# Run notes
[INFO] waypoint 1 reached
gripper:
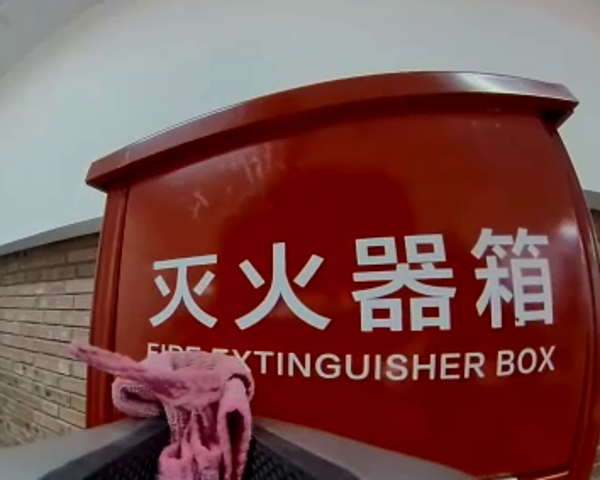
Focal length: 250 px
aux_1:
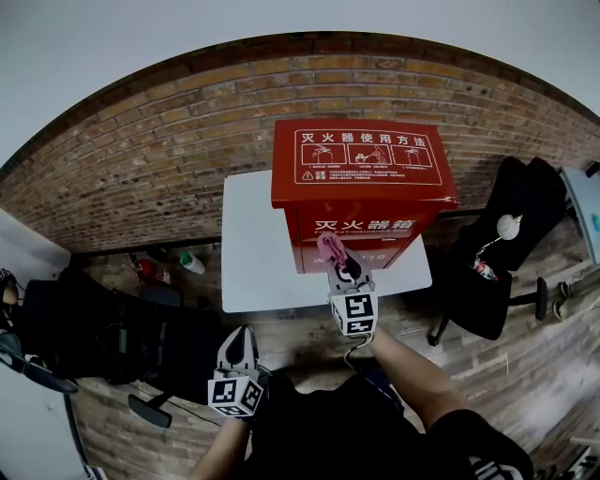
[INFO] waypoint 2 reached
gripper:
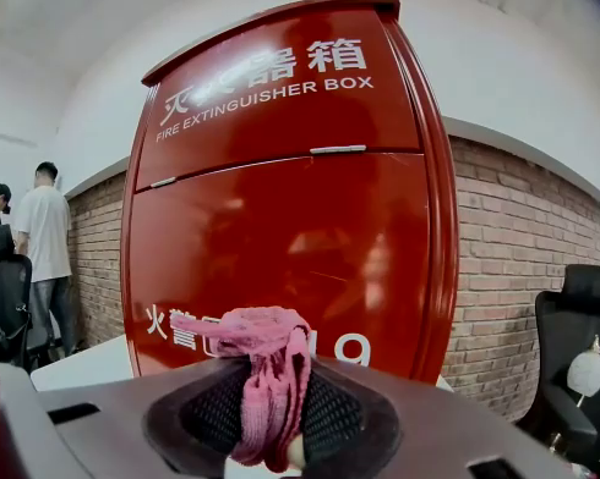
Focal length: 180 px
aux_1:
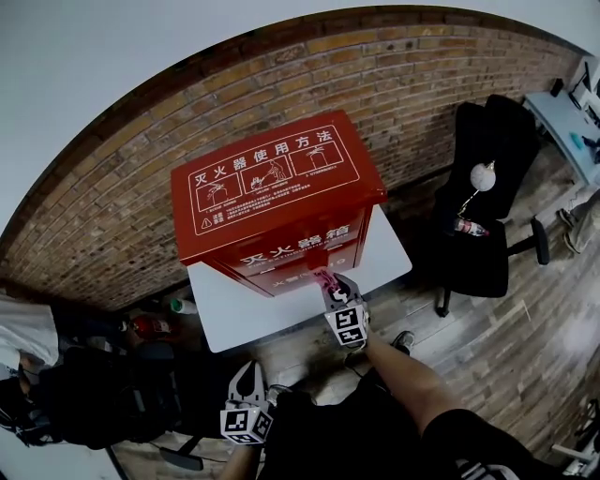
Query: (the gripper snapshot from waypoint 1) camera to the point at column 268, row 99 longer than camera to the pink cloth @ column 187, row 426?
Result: Yes.
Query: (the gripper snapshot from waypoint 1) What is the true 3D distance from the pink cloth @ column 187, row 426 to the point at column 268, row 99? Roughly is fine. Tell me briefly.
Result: Estimated: 18 cm.
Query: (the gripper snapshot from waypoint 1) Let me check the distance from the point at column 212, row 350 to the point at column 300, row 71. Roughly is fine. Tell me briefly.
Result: Somewhere around 75 cm.
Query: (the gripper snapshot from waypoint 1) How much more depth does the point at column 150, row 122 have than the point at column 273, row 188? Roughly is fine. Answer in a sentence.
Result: That's about 51 cm.
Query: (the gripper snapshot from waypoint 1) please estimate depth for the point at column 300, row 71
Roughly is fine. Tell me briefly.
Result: About 67 cm.
